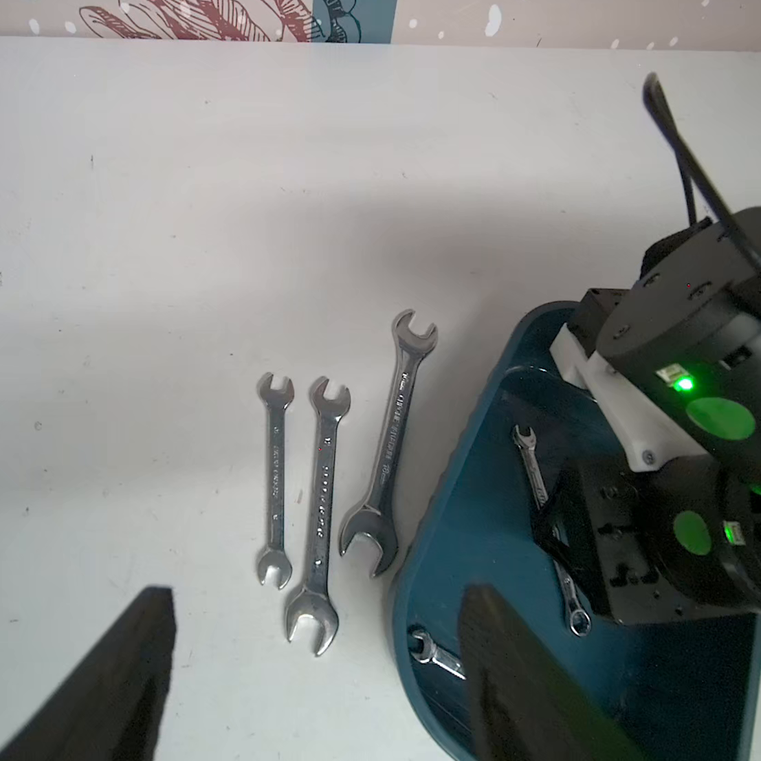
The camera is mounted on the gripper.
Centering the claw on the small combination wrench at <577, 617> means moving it 154mm to the right and 176mm down.
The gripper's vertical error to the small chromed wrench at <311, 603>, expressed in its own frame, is 158mm down.
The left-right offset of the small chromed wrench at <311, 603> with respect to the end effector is 6mm to the left.
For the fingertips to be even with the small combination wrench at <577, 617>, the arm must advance 116mm.
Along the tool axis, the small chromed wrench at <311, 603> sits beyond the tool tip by 112mm.
